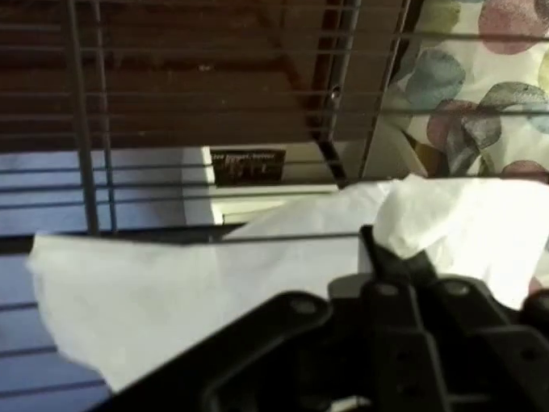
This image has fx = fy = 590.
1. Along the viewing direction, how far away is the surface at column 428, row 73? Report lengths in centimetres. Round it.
109 cm.
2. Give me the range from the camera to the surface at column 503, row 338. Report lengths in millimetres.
About 102 mm from the camera.
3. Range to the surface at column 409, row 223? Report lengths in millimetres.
That's 156 mm.
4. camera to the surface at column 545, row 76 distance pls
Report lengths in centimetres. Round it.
Close to 110 cm.
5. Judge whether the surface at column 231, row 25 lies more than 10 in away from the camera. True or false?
true
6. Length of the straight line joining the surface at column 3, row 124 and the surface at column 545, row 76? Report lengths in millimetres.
Best guess: 953 mm.
